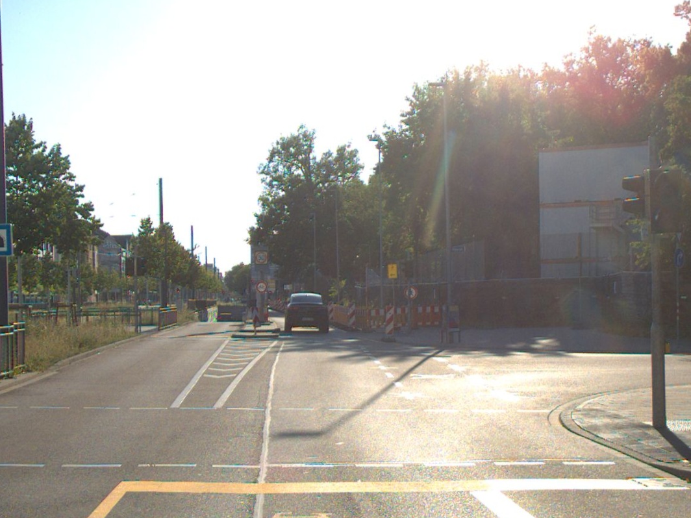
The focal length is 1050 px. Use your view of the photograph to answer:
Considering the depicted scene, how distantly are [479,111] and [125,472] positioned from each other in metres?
64.4

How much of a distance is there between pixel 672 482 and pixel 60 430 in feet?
23.0

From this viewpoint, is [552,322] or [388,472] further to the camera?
[552,322]

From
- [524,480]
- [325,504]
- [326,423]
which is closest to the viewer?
[325,504]

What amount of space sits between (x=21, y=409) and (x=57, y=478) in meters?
5.64

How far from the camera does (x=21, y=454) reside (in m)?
10.5

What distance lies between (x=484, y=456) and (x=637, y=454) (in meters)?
1.61

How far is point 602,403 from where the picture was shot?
51.8ft

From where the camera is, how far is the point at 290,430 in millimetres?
12457

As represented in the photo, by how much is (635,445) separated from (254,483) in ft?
15.5

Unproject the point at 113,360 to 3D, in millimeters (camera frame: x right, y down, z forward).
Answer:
(-5706, 2388, 25736)

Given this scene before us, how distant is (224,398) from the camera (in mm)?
16420

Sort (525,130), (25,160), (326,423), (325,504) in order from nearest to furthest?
(325,504), (326,423), (25,160), (525,130)

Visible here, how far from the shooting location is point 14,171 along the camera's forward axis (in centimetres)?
3041

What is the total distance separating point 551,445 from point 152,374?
38.5 ft

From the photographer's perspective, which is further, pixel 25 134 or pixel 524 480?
pixel 25 134

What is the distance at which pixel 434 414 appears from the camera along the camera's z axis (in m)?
14.3

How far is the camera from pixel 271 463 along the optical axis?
10165 millimetres

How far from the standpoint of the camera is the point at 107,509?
775 centimetres

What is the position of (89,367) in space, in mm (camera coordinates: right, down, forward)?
(-5710, 2299, 23300)

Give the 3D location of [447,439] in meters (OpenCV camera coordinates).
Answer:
(1.15, 1.95, 11.77)

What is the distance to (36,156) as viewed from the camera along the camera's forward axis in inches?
1163

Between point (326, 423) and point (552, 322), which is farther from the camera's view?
point (552, 322)
